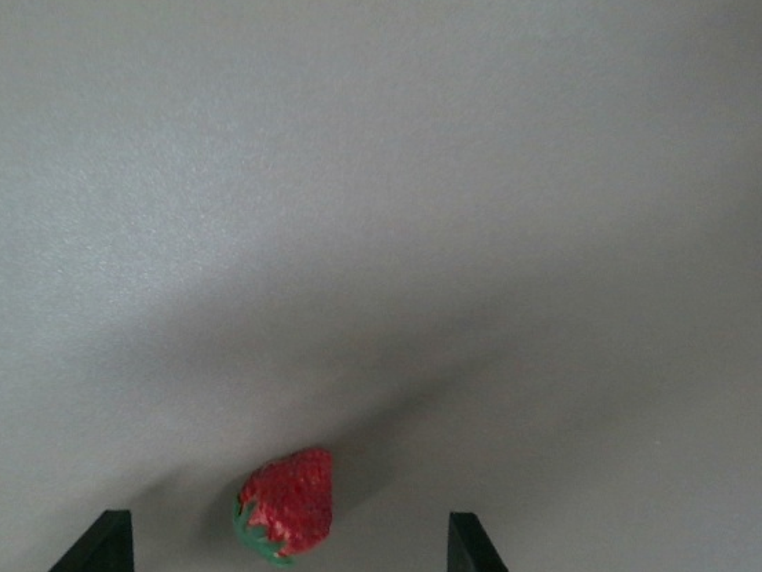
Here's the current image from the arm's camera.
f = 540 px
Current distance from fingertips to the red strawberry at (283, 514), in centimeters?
0.5 centimeters
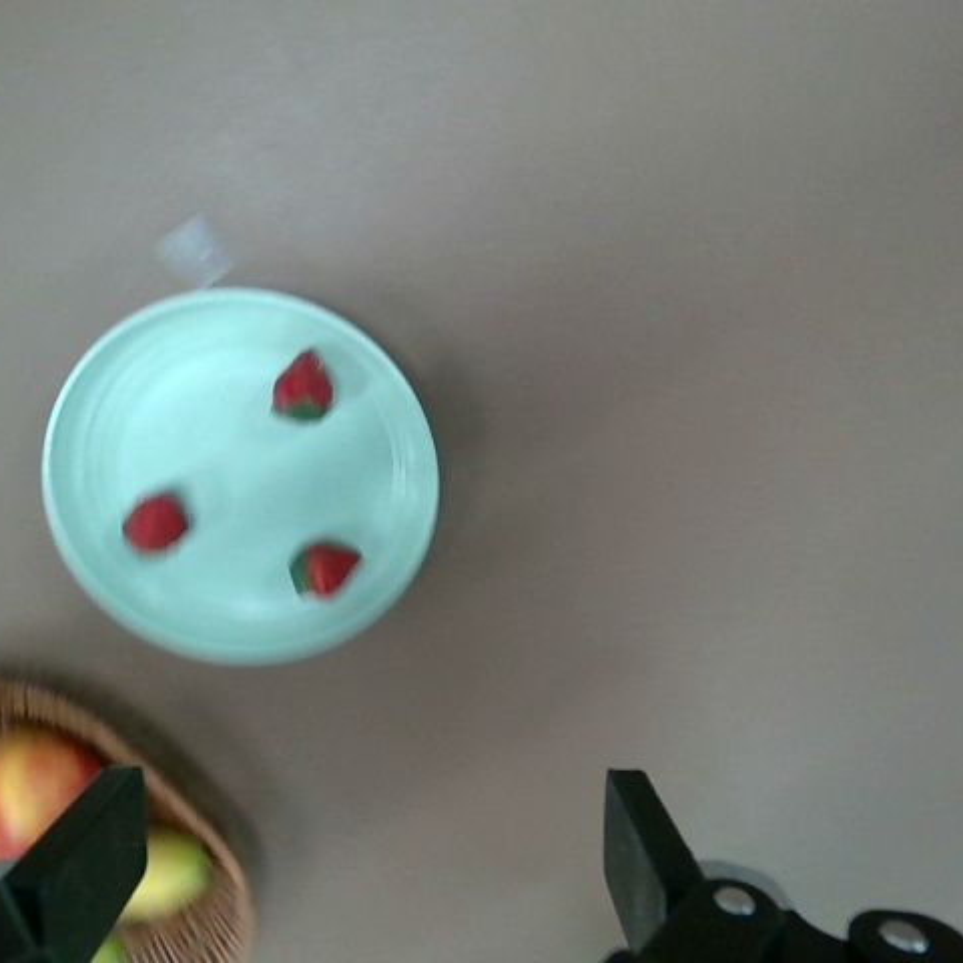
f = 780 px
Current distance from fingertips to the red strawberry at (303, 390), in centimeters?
25.2 centimeters
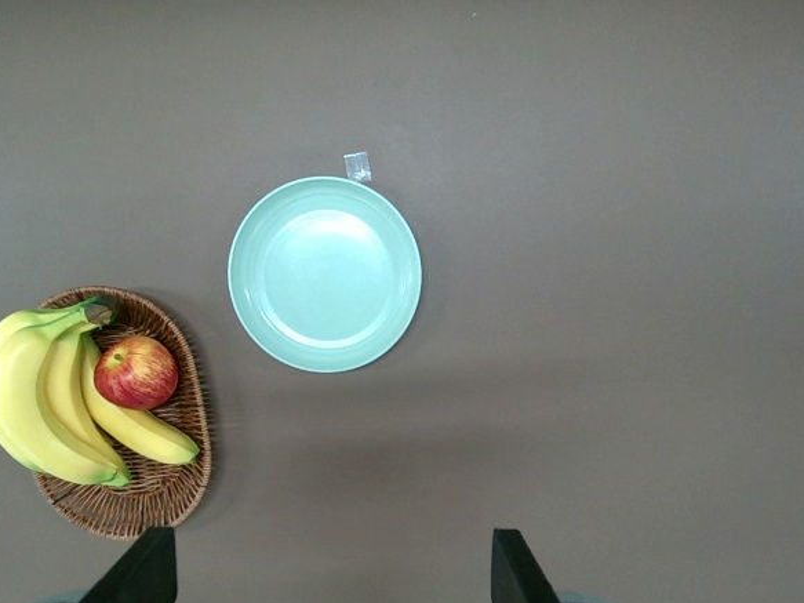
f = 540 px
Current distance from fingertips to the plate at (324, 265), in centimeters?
41.6 centimeters
